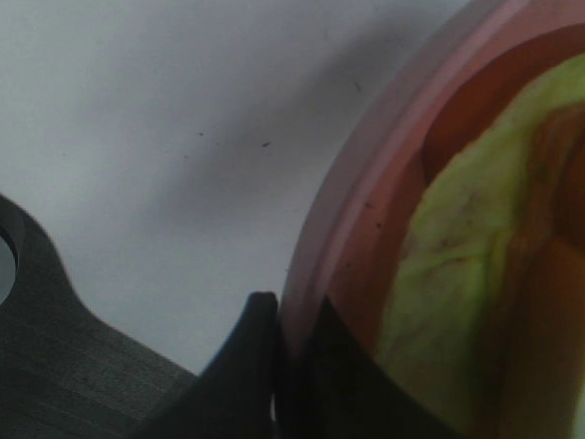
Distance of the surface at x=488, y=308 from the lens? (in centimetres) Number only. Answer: 11.3
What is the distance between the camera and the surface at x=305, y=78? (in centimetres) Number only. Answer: 22.9
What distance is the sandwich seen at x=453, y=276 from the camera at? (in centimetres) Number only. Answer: 11.2
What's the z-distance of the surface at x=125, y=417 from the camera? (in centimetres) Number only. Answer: 106.1
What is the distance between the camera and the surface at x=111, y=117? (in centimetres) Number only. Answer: 20.3
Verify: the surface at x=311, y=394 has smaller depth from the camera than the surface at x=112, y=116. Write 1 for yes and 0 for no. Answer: 1
